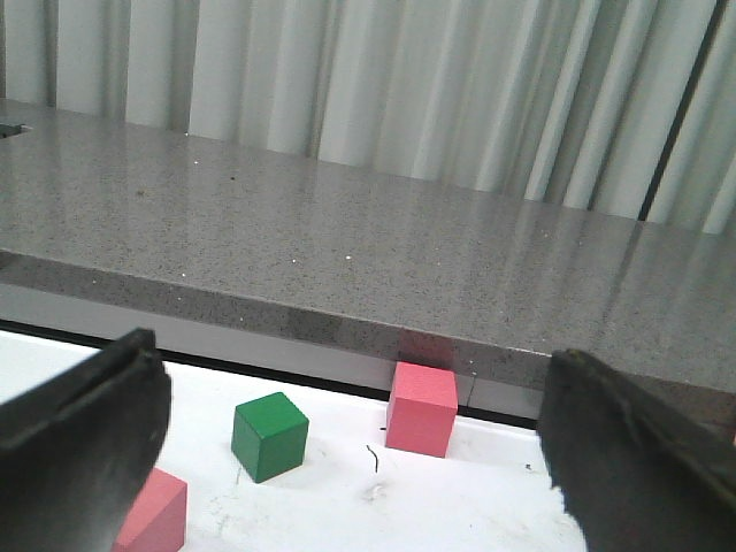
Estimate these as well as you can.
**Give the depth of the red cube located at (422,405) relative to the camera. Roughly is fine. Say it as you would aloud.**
twenty-one inches

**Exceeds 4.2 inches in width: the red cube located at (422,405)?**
nope

